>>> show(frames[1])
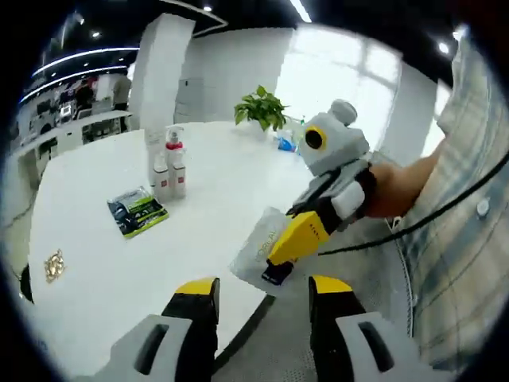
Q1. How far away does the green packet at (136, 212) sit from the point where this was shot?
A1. Approximately 292 mm.

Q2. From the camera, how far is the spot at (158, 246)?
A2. Roughly 253 mm from the viewpoint.

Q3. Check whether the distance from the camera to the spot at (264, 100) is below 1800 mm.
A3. Yes

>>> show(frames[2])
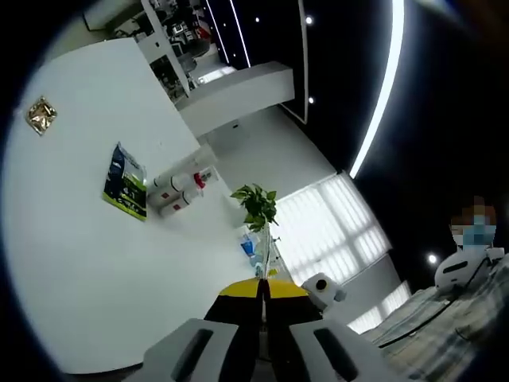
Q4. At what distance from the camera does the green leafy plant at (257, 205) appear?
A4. I'd say 1196 mm.

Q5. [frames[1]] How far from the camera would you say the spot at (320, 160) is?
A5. About 179 mm.

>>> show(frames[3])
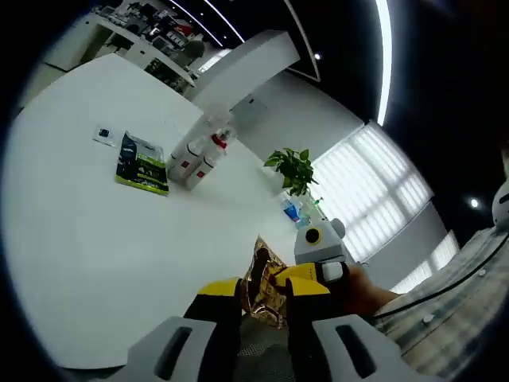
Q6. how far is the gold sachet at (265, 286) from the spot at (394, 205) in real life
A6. About 2642 mm apart.

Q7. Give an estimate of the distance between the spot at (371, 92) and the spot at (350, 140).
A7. approx 982 mm

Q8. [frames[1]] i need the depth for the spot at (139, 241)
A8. 245 mm.

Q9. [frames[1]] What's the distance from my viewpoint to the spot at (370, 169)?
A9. 144 mm, roughly.

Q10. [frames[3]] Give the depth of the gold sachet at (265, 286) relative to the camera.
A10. Somewhere near 122 mm.

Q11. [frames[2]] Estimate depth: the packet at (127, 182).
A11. About 259 mm from the camera.

